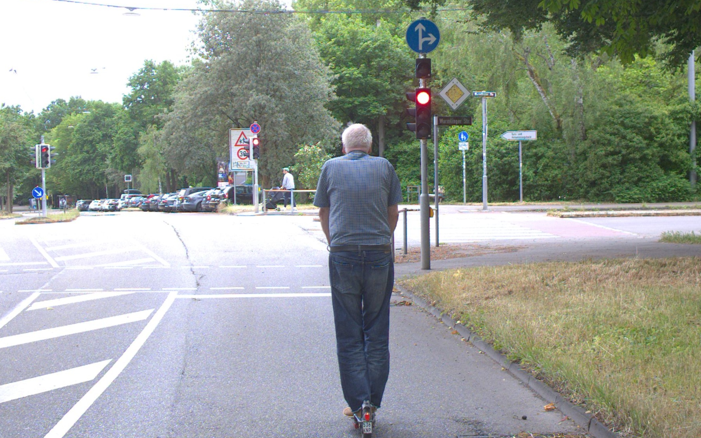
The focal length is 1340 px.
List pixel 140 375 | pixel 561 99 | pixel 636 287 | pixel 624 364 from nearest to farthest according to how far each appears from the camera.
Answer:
1. pixel 624 364
2. pixel 140 375
3. pixel 636 287
4. pixel 561 99

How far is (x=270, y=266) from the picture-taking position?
2487cm

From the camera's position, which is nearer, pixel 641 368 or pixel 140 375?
pixel 641 368

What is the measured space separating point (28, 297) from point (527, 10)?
12415 mm

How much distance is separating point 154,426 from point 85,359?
3.50m

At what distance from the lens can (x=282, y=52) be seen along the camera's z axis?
6125 cm

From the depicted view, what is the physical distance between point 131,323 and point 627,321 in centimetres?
616

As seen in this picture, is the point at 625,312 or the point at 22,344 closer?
the point at 625,312

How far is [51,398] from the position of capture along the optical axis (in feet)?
32.0

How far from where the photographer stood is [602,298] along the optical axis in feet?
44.1

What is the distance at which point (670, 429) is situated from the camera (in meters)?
7.15

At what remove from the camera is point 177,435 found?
27.6ft

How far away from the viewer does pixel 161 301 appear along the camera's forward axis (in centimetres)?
1824

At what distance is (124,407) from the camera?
9517mm

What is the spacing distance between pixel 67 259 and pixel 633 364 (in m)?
19.0

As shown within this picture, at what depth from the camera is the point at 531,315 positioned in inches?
516

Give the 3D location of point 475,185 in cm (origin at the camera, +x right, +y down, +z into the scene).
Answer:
(544, -146, 5831)

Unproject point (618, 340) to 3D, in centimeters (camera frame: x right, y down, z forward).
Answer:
(213, 96, 1068)

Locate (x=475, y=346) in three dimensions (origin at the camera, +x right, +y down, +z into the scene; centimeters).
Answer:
(122, 124, 1311)

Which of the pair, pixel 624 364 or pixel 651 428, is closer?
pixel 651 428

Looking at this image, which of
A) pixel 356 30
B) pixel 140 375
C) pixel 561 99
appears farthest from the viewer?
pixel 356 30

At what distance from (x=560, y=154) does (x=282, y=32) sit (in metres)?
15.5

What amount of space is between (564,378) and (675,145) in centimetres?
4581
